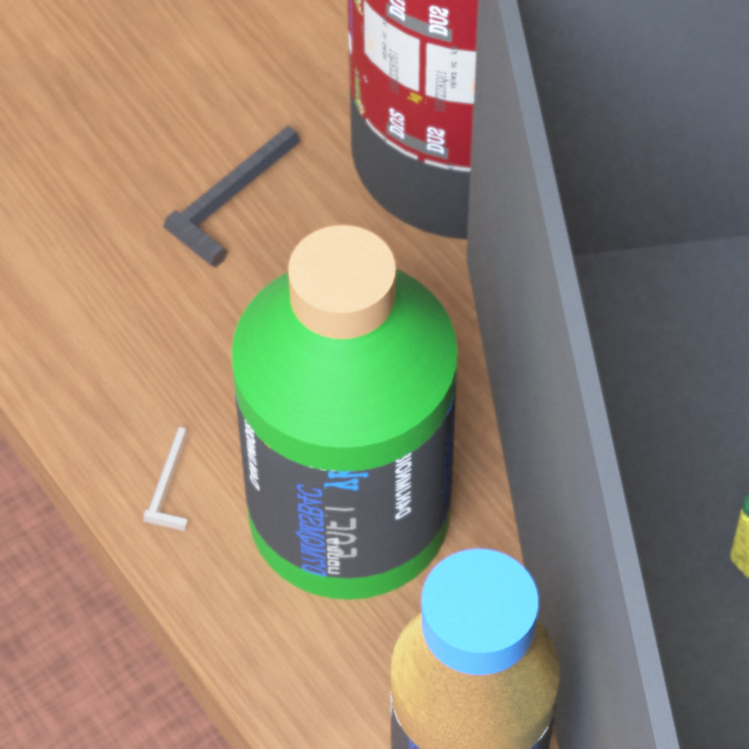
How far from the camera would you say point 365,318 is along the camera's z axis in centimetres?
66.9

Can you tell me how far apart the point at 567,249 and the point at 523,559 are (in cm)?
16.7

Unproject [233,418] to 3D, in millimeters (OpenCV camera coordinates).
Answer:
(-48, 15, 807)

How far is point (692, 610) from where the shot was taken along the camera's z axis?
30.08 inches

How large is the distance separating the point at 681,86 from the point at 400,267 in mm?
128

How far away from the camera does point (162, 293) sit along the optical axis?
0.835 m

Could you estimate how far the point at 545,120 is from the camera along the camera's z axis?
773 millimetres

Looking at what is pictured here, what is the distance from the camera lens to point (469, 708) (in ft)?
2.077

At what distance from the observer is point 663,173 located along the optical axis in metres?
0.805

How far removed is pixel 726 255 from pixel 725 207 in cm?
2.0

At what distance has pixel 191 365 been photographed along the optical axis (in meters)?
0.819

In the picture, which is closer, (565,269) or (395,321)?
(565,269)

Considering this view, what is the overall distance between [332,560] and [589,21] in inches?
7.28

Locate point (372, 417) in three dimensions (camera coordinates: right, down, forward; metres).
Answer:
(-0.001, 0.012, 0.687)

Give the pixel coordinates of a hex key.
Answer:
(165, 485)

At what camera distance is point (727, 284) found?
32.74 inches

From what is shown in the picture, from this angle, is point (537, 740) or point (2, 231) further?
point (2, 231)

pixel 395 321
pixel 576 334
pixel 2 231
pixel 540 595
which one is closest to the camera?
pixel 576 334
